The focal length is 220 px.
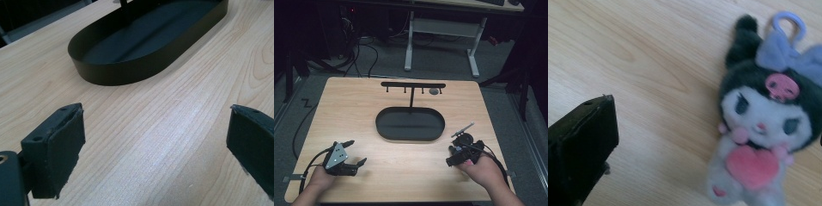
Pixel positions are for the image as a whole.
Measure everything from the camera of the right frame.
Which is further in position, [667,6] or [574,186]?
[667,6]

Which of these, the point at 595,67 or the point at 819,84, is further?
the point at 595,67

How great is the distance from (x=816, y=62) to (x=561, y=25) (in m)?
0.184

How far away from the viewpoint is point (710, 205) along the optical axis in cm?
18.1

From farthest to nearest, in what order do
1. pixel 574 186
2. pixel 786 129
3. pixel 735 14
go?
pixel 735 14
pixel 786 129
pixel 574 186

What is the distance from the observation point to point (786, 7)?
16.8cm

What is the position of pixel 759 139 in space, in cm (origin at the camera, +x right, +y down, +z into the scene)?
(4.5, 2.2, 13.1)

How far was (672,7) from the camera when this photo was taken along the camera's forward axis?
0.169 m

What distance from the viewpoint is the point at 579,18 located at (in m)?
0.170

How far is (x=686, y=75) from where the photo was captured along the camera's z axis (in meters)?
0.173

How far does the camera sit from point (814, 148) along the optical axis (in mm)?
180

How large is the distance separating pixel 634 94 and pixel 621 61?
0.027 m

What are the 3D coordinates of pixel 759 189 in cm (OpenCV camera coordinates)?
(4.4, 5.1, 12.8)

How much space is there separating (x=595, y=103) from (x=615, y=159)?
10.6cm

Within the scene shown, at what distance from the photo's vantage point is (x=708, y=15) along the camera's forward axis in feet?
0.555

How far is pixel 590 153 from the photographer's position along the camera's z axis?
77 mm

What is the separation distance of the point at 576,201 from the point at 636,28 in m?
0.133

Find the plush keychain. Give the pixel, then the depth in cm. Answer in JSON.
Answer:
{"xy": [768, 121], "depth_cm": 12.7}
